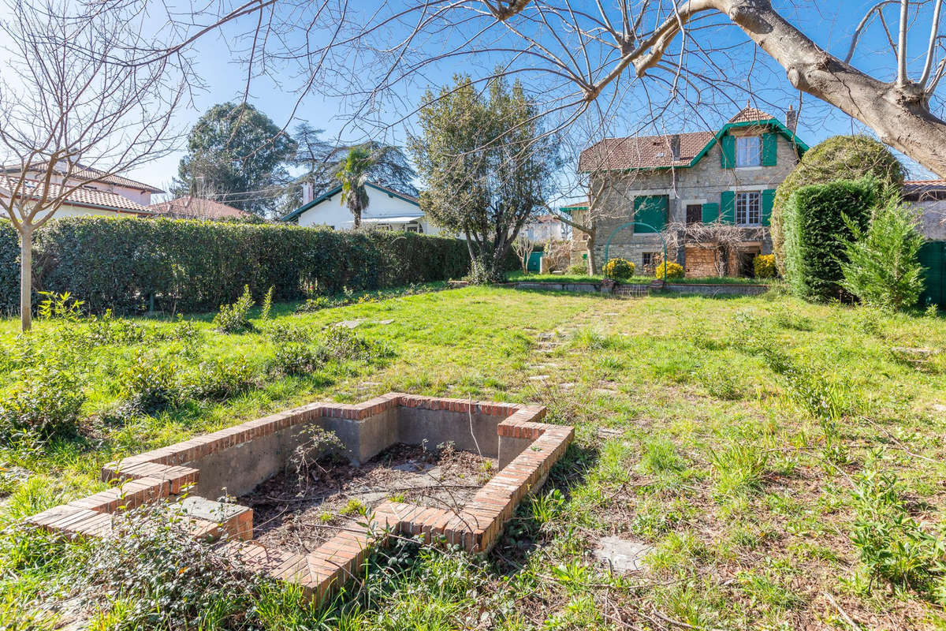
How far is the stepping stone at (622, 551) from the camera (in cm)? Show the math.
Endpoints: (593, 552), (643, 566)
True size ≈ 22.2 cm
Size in the image = √((643 - 593)² + (566 - 552)²) = 52 px
Focal length ≈ 510 px
Distance = focal length × true size / size in the image = 510 × 22.2 / 52 = 217.7 cm
